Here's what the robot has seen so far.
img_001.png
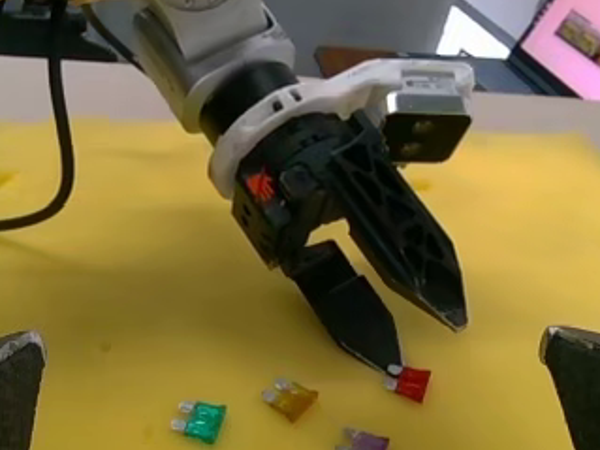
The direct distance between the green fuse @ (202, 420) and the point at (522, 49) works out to 1.23 m.
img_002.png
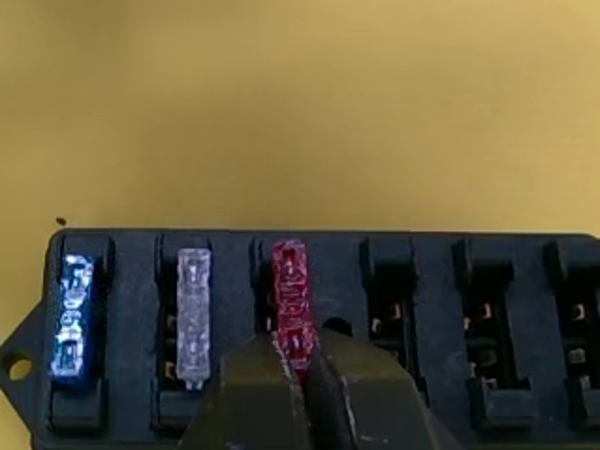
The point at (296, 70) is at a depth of 0.16 m.
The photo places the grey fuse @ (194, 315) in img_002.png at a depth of 0.11 m.
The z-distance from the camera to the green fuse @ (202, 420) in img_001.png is 0.28 m.
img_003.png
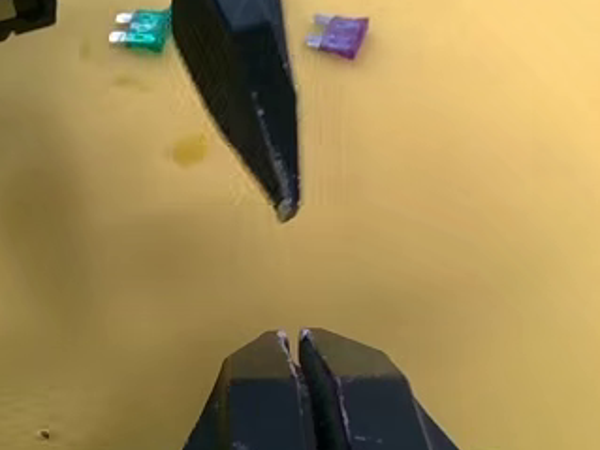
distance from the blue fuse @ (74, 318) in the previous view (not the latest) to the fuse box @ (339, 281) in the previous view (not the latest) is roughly 0.04 m
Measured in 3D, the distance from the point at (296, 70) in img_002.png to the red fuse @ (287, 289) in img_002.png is 0.07 m.
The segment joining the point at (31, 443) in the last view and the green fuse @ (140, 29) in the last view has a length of 0.14 m.
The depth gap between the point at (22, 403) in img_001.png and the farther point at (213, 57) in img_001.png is 0.24 m.
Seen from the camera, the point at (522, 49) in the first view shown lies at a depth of 1.37 m.
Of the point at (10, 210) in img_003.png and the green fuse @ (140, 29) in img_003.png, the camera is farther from the green fuse @ (140, 29) in img_003.png.
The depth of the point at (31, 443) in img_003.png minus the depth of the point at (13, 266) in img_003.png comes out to -0.03 m.
